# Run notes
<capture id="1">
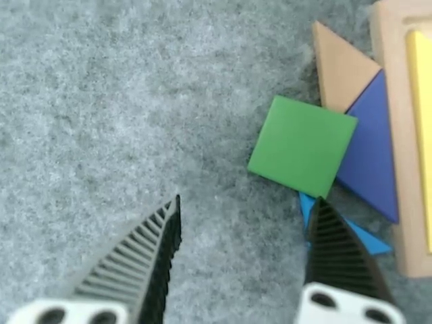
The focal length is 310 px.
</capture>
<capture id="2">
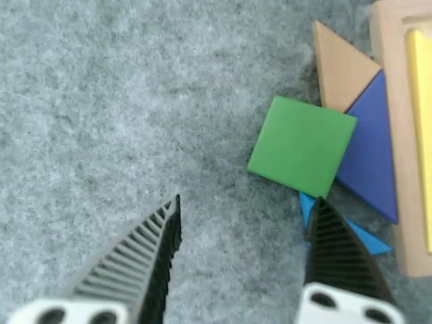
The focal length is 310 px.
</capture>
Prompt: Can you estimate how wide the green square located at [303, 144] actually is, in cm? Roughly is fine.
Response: 3

